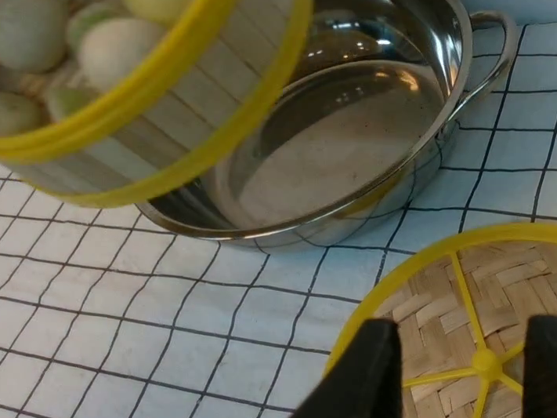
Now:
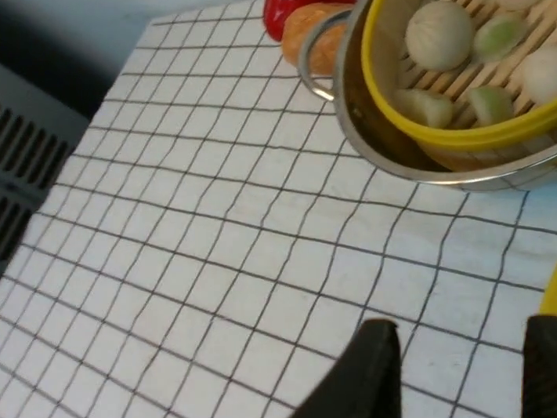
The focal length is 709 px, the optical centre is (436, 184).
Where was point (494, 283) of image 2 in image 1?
[284, 349]
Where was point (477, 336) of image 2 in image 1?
[263, 402]
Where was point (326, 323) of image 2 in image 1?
[104, 400]
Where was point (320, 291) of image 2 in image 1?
[100, 367]
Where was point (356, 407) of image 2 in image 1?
on the gripper
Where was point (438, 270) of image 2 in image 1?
[229, 340]
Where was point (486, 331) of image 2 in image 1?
[272, 396]
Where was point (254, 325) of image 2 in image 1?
[21, 407]
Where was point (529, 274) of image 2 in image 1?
[318, 339]
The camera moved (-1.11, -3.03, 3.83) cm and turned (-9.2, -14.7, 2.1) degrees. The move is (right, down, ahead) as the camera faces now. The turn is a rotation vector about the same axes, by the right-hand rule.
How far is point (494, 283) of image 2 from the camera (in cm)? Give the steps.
In image 1: (284, 349)
Lens distortion: small
With the camera's turn undone = (284, 349) rotated by (9.2, 14.7, -2.1) degrees = (474, 232)
Disparity in y = 232 - 283 = -51 px
Pixels from centre = 232 - 184 = 48 px
Depth = (focal length * move down - pixels from centre * move ahead) / disparity = (709 * (-3.03) - 48 * 3.83) / (-51) = (-2148.27 - 183.84) / (-51) = -2332.11 / (-51) = 45.7 cm
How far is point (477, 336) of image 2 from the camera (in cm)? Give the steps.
In image 1: (263, 402)
Lens distortion: small
With the camera's turn undone = (263, 402) rotated by (9.2, 14.7, -2.1) degrees = (457, 280)
Disparity in y = 280 - 336 = -56 px
Pixels from centre = 280 - 184 = 96 px
Depth = (focal length * move down - pixels from centre * move ahead) / disparity = (709 * (-3.03) - 96 * 3.83) / (-56) = (-2148.27 - 367.68) / (-56) = -2515.95 / (-56) = 44.9 cm
